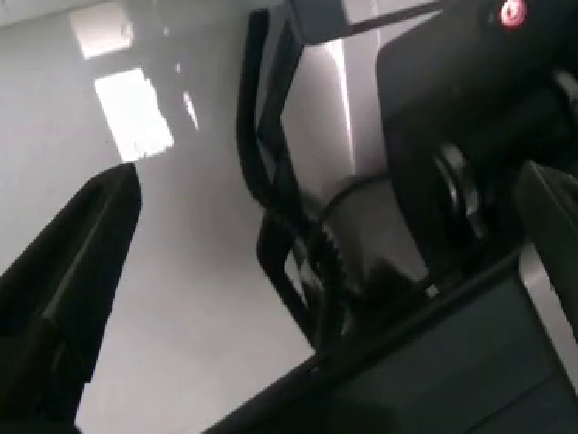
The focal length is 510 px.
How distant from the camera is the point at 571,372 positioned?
0.828ft

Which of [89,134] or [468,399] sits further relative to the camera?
[89,134]

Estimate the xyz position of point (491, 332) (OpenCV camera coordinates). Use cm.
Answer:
(9.9, 5.6, 24.6)

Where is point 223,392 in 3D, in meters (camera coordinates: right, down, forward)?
(-0.097, 0.264, 0.765)

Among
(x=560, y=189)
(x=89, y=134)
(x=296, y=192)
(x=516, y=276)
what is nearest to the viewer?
(x=560, y=189)

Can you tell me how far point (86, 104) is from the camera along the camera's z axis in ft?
1.941

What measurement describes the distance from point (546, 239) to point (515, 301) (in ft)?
0.476

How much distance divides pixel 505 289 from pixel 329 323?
8.22 inches

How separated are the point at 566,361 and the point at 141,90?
1.687 ft

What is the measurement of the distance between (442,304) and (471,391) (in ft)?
0.159

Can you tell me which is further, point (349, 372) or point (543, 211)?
point (349, 372)

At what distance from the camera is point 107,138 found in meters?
0.585

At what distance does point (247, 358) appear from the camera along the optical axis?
30.19 inches

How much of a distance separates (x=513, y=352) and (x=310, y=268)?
0.206m

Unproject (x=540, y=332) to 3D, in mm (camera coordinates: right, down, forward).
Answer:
(124, 57, 247)

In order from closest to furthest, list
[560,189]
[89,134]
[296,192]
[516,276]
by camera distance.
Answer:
1. [560,189]
2. [516,276]
3. [296,192]
4. [89,134]

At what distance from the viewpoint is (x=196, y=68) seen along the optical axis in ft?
2.014

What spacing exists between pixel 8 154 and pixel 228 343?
392mm

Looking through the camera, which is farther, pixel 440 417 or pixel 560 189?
pixel 440 417

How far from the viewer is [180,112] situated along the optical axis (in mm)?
611

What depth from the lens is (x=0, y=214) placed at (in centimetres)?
61.5

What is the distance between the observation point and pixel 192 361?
29.88 inches

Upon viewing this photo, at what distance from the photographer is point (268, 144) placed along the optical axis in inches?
16.75
